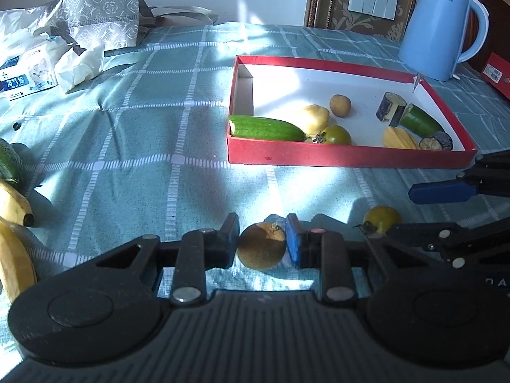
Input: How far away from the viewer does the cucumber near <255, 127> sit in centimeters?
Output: 24.0 cm
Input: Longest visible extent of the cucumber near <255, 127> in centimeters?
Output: 7.4 cm
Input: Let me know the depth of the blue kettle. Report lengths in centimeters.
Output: 45.4 cm
